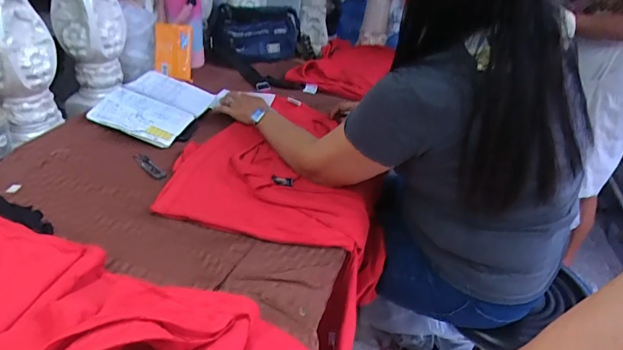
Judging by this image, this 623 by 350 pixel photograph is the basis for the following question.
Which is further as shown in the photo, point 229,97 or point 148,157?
point 229,97

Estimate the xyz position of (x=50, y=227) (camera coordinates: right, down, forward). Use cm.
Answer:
(-37.7, 7.6, 59.3)

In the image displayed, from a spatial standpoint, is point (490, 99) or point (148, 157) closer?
point (490, 99)

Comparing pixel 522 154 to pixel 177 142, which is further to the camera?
pixel 177 142

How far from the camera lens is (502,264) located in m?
0.664

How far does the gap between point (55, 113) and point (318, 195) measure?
0.555 metres

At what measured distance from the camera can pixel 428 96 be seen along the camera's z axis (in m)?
0.567

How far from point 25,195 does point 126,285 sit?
34.3cm

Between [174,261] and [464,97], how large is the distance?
45.9 cm

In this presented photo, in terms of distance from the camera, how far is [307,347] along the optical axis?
500mm

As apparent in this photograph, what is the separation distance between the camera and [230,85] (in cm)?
116.2

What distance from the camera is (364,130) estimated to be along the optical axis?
610 millimetres

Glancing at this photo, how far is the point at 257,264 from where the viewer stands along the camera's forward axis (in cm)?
59.0

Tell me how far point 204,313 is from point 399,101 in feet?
1.232

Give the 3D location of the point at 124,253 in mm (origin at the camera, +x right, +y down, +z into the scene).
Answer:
(-267, 112, 588)

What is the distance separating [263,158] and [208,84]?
473mm

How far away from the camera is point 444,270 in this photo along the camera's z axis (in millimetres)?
732

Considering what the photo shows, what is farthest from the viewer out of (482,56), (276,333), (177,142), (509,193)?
(177,142)

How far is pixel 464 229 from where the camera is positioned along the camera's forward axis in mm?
668

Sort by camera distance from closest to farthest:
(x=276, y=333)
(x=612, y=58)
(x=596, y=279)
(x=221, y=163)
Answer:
(x=276, y=333)
(x=221, y=163)
(x=612, y=58)
(x=596, y=279)

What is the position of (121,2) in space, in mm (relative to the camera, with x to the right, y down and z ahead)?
(-434, -395, 940)

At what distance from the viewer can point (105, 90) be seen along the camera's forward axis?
0.968m

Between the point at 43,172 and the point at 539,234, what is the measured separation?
0.855 metres
